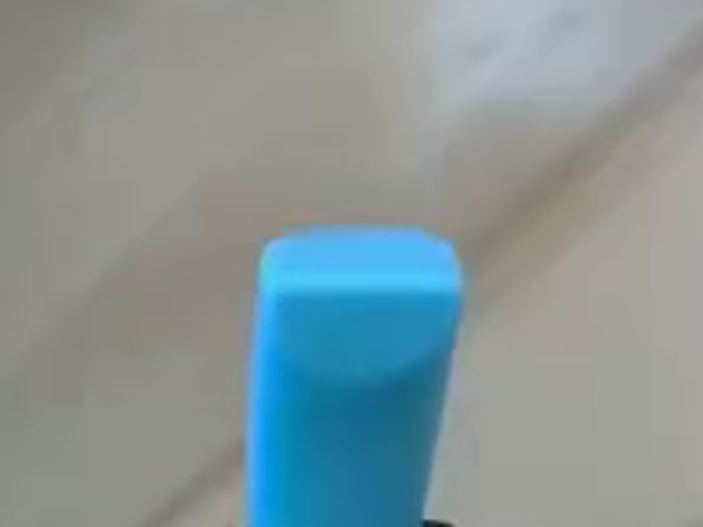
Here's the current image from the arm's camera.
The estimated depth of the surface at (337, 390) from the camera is 3.2 inches.
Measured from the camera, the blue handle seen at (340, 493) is 3.4 inches away.
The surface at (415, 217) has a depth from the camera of 6.1 inches.
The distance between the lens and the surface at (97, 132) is 5.8 inches.
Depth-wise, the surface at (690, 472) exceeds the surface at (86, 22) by 1.0 inches.
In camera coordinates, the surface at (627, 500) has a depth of 6.7 inches.
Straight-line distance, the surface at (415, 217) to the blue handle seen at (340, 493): 2.9 inches.
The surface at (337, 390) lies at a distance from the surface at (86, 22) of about 3.2 inches.
